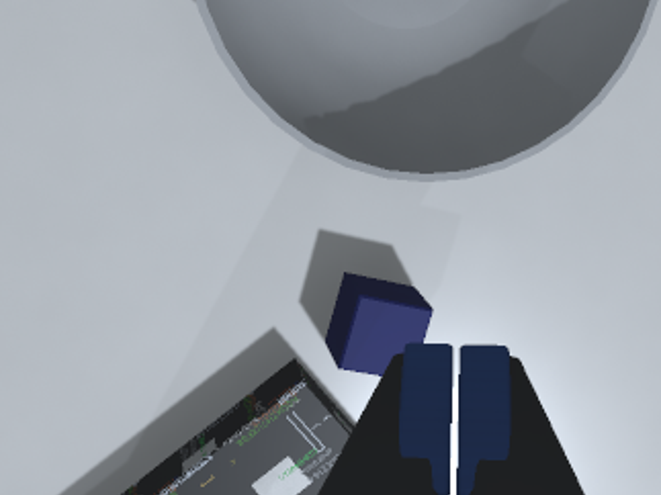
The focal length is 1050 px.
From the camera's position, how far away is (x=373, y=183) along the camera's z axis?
422mm

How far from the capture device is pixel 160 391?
43.0 cm

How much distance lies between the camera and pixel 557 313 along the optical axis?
0.454 metres

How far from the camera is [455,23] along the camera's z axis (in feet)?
1.330

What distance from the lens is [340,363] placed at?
16.05 inches

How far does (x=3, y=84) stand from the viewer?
387 mm

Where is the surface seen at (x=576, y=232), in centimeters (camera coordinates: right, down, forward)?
(10.6, -0.7, 44.5)

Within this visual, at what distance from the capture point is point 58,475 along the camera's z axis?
0.431 metres

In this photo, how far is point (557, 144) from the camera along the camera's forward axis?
0.432 meters

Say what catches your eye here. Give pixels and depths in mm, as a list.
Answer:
- cube (375, 322): 405 mm

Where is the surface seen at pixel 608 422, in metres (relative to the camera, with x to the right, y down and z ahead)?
(0.128, 0.081, 0.474)
